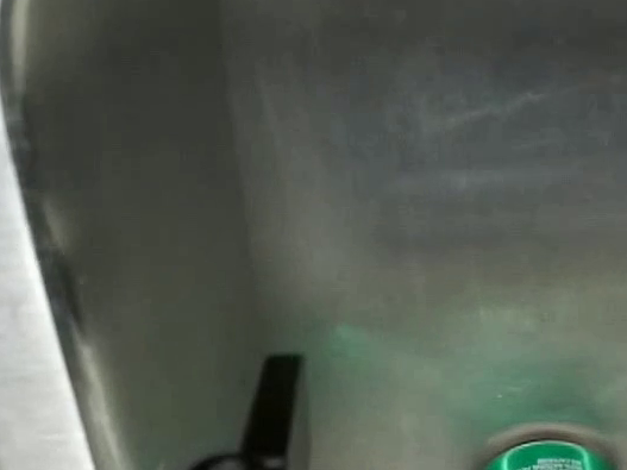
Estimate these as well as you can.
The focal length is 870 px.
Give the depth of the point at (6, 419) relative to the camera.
Its depth is about 167 mm.

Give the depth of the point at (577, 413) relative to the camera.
Its depth is about 298 mm.

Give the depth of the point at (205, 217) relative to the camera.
Its depth is about 218 mm.

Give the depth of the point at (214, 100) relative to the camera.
Its depth is about 223 mm.

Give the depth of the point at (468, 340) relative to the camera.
Its depth is about 288 mm.

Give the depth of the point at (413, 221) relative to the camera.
Its depth is about 270 mm.

